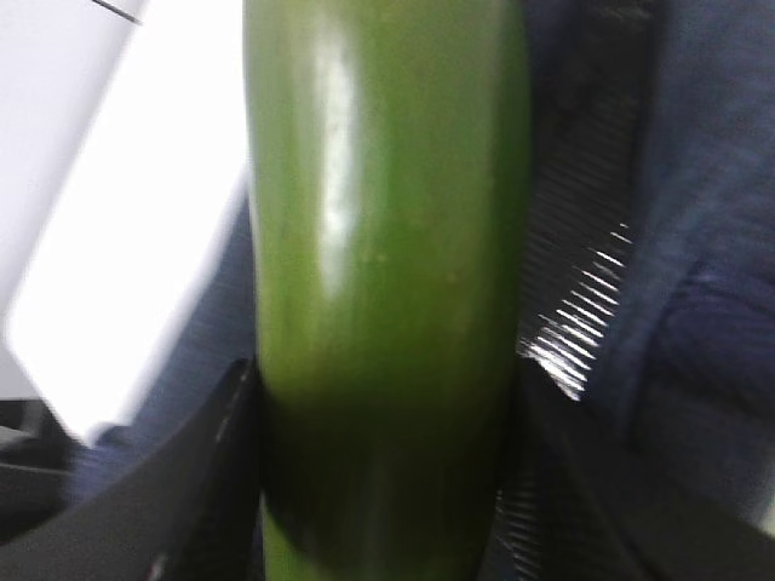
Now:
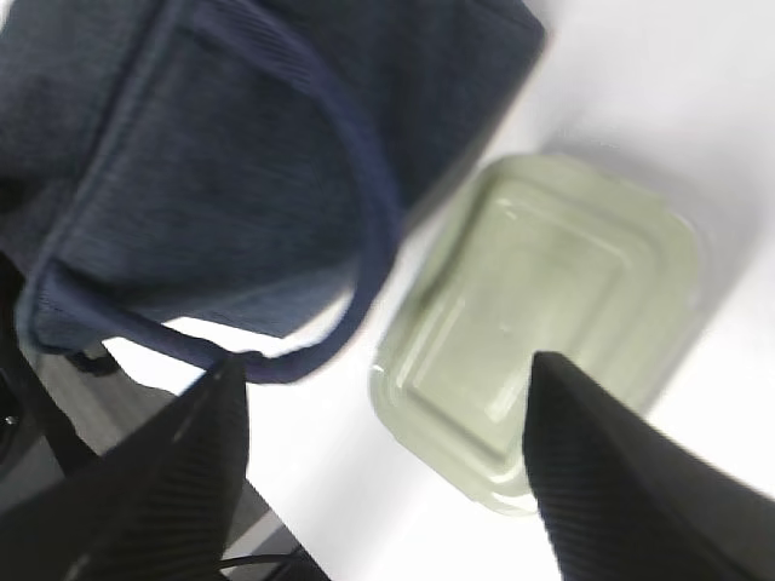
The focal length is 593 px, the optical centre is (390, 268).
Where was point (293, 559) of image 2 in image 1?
out of view
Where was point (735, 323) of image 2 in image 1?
out of view
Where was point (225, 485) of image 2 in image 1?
on the gripper
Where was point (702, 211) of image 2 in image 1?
out of view
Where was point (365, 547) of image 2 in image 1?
out of view
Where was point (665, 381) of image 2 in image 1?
out of view
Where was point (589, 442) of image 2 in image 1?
on the gripper
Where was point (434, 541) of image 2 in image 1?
out of view
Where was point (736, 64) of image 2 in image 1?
out of view
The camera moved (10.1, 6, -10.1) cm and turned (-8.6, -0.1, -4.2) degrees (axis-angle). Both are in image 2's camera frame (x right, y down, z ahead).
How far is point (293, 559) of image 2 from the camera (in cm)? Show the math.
Match in image 1: out of view, so can't triangulate
Depth by eye ~ 42.5 cm
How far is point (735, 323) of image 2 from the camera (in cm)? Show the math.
Match in image 1: out of view, so can't triangulate
Depth by eye ~ 25.1 cm
